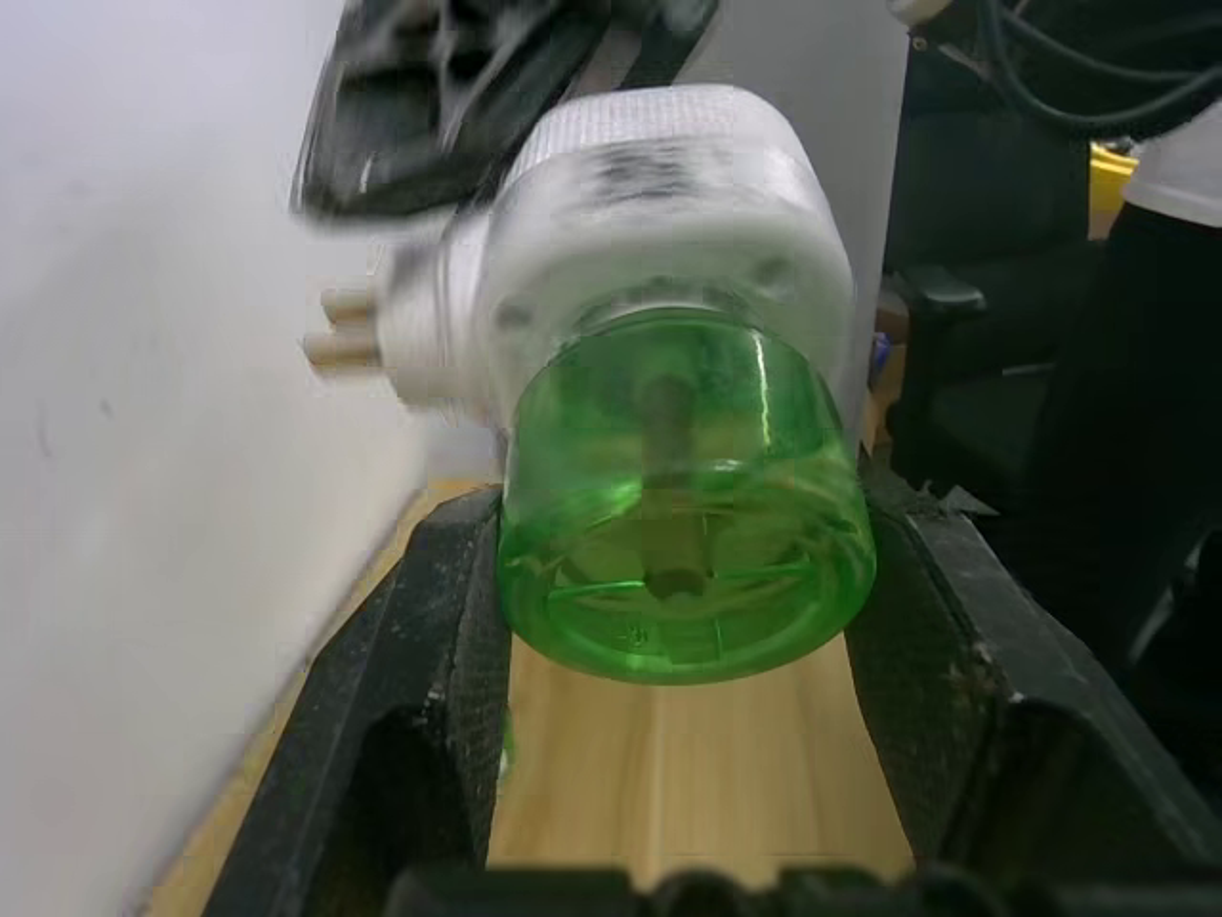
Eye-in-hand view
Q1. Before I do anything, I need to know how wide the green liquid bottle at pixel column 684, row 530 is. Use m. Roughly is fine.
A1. About 0.04 m

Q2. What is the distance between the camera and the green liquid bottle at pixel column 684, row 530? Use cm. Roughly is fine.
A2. About 7 cm

